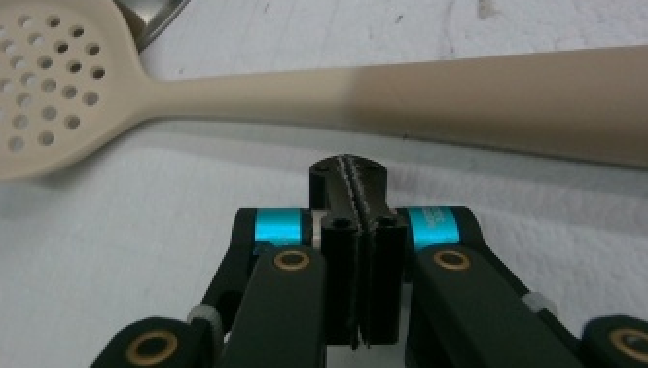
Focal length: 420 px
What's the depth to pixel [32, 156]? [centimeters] 16.9
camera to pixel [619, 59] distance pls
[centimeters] 7.7
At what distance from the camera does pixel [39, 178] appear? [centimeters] 18.9
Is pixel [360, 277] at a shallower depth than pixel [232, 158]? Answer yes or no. yes
